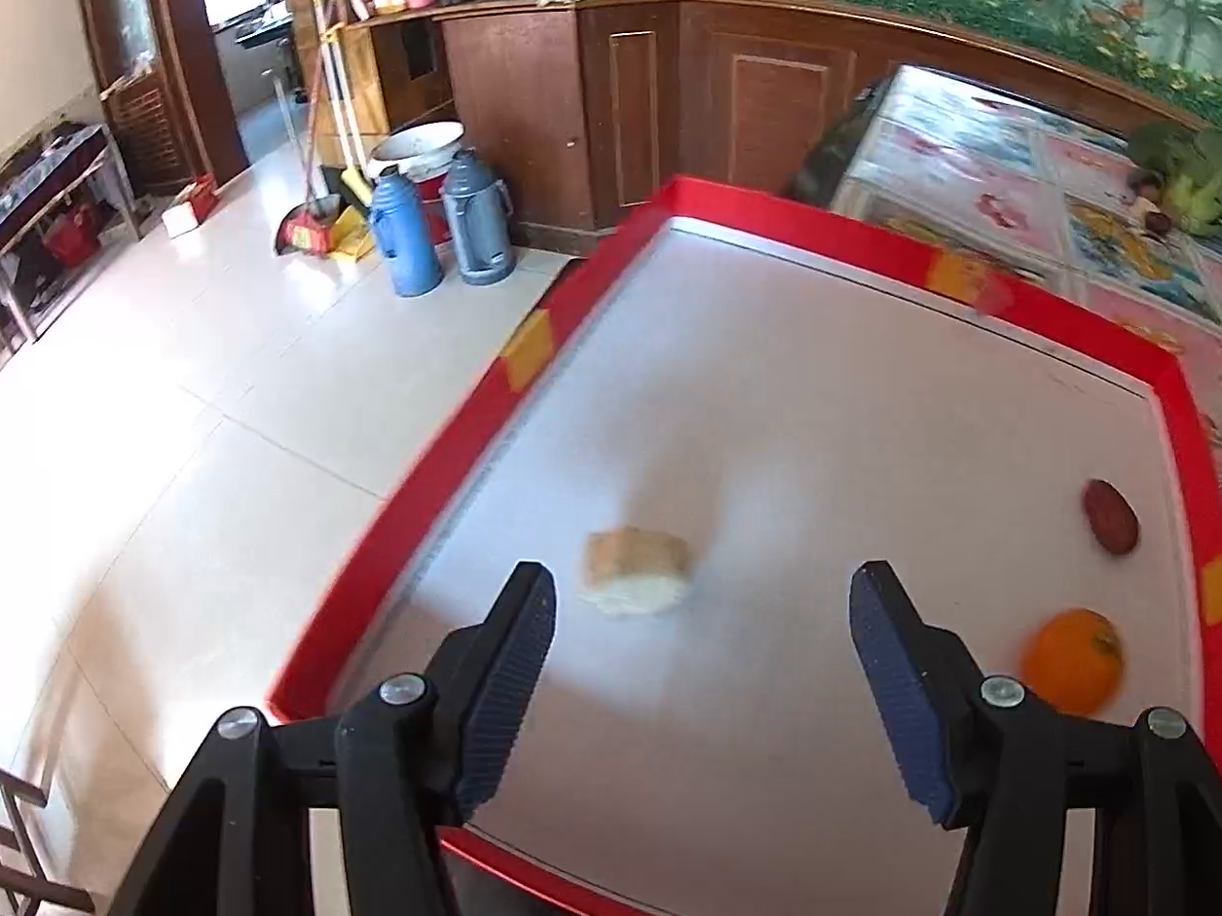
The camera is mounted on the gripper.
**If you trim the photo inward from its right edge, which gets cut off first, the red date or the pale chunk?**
the red date

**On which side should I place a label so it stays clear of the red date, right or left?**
left

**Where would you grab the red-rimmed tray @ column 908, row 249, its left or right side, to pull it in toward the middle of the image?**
left

